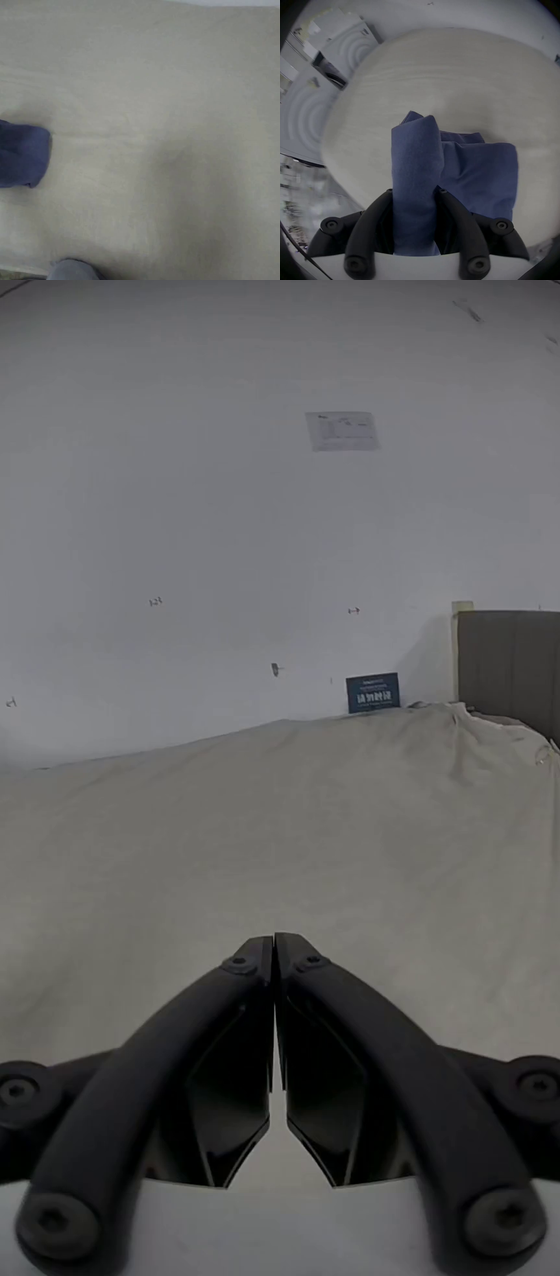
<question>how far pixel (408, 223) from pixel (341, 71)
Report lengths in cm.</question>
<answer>90.6 cm</answer>
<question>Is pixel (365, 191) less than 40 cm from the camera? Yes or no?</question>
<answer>yes</answer>
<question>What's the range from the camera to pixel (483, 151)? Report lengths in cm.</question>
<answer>15.4 cm</answer>
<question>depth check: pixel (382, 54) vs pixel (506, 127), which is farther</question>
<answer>pixel (382, 54)</answer>
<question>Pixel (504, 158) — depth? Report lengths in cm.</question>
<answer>14.4 cm</answer>
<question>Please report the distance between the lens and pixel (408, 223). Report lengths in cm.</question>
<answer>6.7 cm</answer>
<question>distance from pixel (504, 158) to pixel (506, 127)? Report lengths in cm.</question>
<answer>6.9 cm</answer>
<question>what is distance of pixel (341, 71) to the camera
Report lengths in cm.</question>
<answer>48.8 cm</answer>
